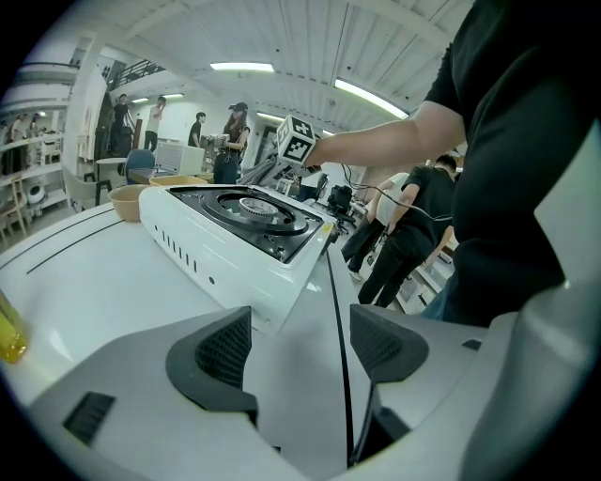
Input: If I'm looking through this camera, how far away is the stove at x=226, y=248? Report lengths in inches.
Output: 4.8
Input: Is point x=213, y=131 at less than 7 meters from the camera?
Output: Yes
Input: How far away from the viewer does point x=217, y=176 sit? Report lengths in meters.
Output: 1.515
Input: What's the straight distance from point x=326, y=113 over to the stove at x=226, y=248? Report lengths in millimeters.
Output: 4781
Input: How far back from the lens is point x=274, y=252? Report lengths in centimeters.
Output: 13.9
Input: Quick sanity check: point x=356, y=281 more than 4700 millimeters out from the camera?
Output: No
